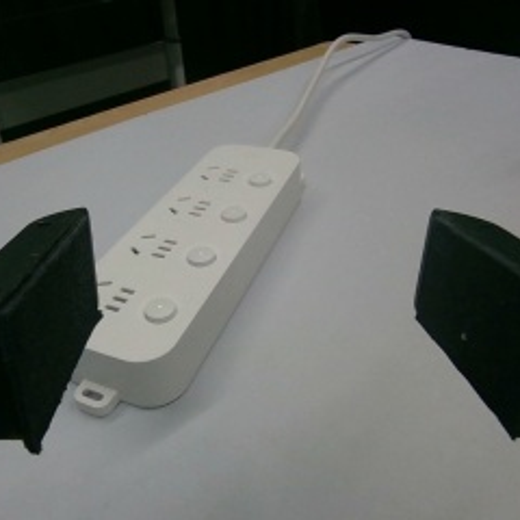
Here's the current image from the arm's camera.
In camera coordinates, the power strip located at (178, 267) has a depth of 24.5 cm.
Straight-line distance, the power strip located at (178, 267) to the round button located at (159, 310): 3.4 cm.
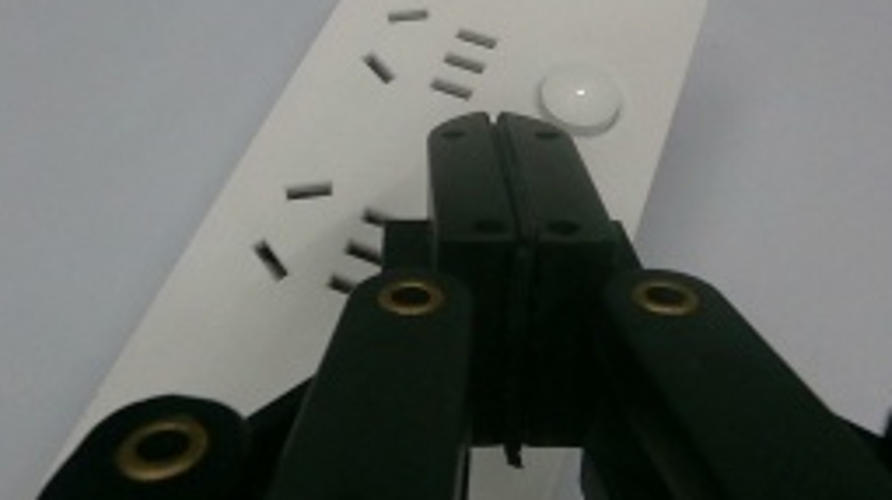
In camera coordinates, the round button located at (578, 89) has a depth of 14.1 cm.
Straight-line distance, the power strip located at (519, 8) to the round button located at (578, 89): 2.4 cm.
